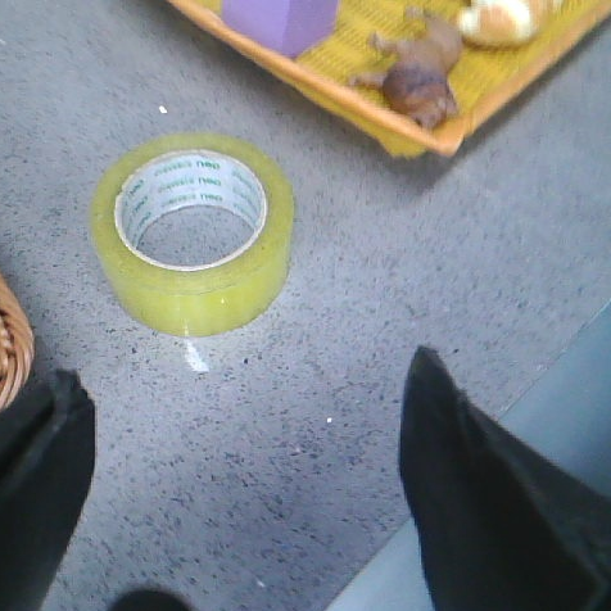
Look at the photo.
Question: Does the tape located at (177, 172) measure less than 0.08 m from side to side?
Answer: No.

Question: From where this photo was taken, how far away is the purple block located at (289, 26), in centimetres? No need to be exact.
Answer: I'd estimate 42 cm.

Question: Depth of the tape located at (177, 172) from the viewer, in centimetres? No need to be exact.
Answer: Approximately 37 cm.

